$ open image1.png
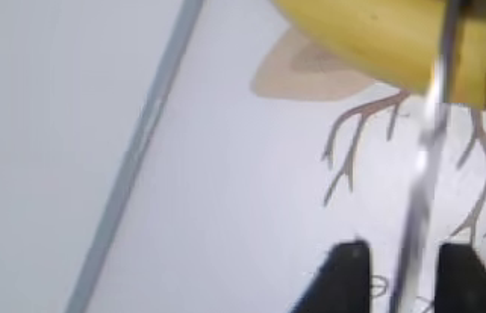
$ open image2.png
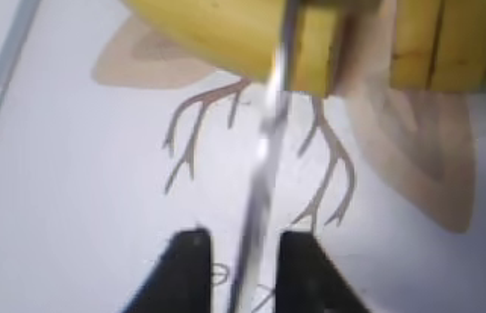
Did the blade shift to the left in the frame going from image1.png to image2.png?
Yes
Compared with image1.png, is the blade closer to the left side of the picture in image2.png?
Yes
